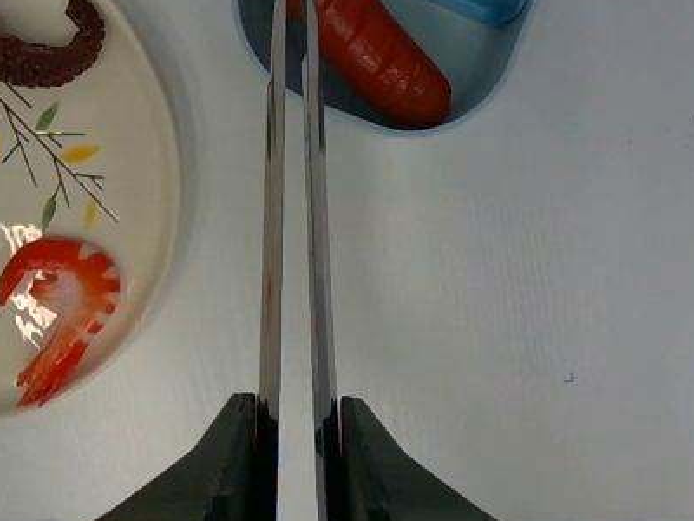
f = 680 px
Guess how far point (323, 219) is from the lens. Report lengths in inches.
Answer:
The camera is 11.4in from point (323, 219).
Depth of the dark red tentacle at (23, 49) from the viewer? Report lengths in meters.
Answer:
That's 0.254m.
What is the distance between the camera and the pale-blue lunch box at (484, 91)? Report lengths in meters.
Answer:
It's 0.255m away.
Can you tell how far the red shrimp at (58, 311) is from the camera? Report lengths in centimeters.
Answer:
That's 27.8cm.
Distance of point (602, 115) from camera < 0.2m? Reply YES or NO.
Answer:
NO
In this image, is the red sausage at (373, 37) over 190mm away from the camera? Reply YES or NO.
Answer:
YES
